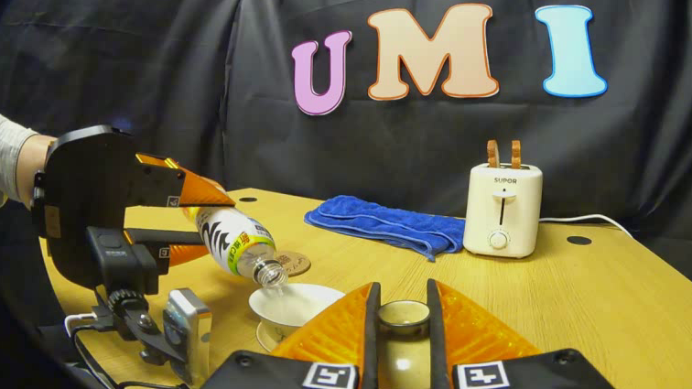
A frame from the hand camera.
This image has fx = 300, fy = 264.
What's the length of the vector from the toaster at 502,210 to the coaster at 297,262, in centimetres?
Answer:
About 33.5 cm.
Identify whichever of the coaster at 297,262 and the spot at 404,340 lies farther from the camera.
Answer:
The coaster is more distant.
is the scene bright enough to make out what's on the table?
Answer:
Yes, the table is well lit and the objects on it are easy to make out.
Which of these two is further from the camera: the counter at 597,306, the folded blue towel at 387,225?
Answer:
It would be the folded blue towel.
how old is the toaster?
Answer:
Can't tell from the photo.
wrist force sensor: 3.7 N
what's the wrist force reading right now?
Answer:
The wrist force sensor reads 3.7 N.
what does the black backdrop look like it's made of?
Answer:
It looks like fabric, with visible folds and wrinkles.
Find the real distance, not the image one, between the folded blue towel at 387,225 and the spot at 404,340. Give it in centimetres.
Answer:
Somewhere around 46.6 cm.
